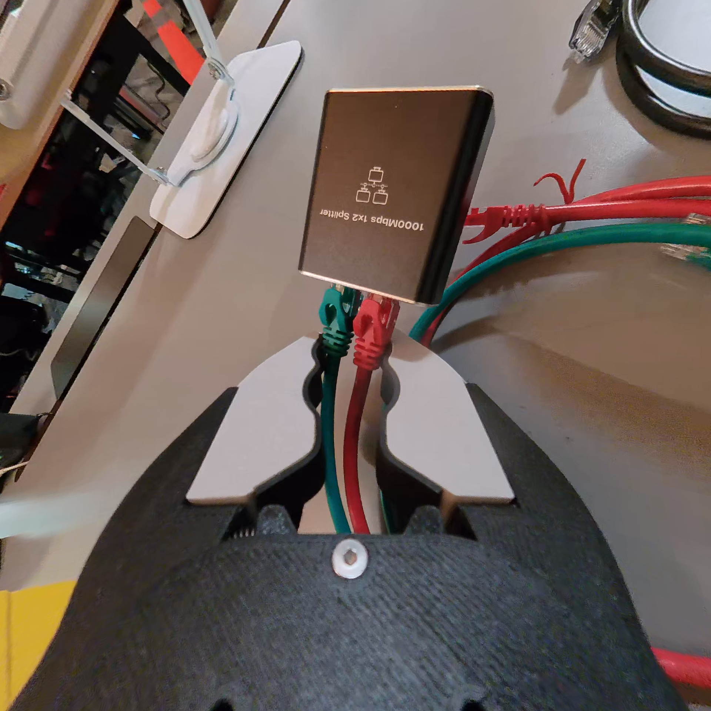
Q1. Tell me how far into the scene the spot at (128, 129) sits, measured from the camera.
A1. The spot at (128, 129) sits about 307 cm away.

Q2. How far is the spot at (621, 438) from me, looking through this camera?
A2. The spot at (621, 438) sits about 10 cm away.

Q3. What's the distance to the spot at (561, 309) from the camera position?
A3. 12 cm from the camera.

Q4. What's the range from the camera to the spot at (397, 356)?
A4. I'd say 11 cm.

